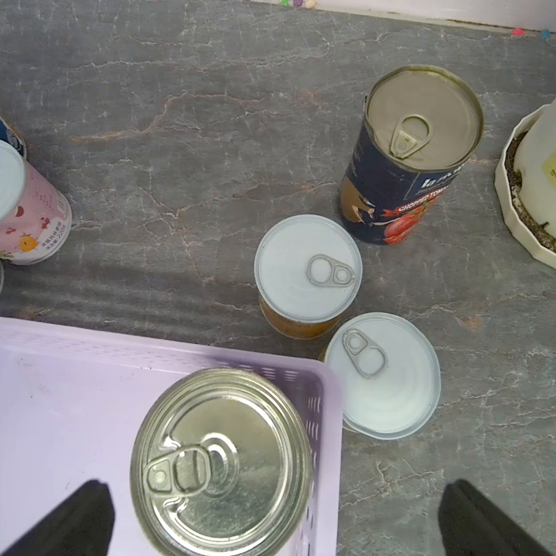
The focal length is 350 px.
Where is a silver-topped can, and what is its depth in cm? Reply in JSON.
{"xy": [223, 450], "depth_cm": 16.7}
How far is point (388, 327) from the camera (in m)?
0.233
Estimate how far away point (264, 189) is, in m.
0.326
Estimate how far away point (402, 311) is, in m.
0.297
